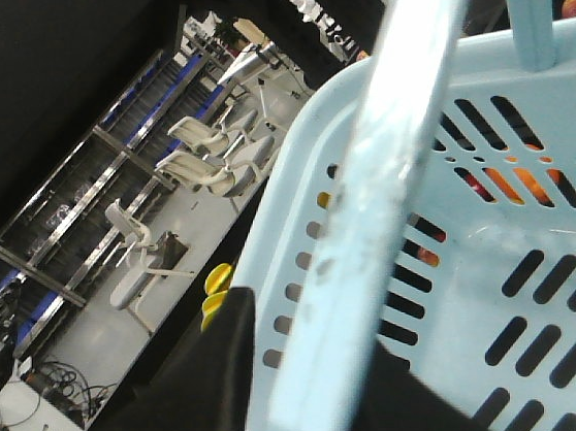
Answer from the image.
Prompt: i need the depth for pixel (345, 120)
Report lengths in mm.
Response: ~264 mm

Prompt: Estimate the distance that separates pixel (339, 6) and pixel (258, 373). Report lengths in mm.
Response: ~515 mm

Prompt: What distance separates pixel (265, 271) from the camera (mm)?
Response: ~274 mm

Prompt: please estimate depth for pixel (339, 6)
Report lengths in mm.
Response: ~651 mm

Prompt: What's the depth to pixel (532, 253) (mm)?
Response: ~303 mm

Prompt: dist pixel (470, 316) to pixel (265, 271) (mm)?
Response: ~131 mm

